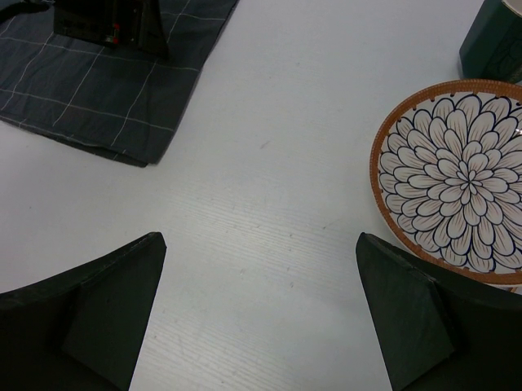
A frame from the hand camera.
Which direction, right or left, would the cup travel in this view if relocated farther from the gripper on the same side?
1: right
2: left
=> 1
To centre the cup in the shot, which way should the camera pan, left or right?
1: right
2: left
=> 1
